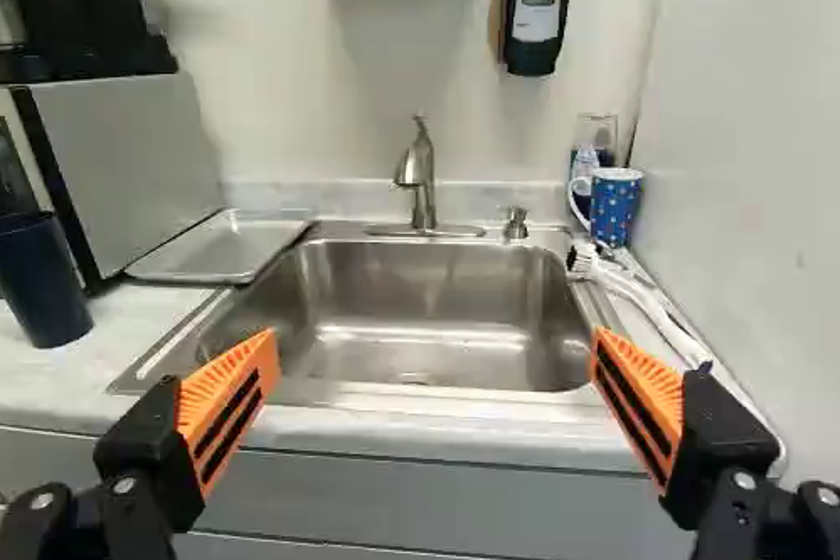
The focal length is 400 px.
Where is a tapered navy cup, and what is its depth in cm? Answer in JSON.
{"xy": [32, 285], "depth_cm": 49.2}
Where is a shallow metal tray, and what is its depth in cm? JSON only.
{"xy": [228, 249], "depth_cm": 80.0}
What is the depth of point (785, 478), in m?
0.38
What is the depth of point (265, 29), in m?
0.83
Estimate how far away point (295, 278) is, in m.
0.81
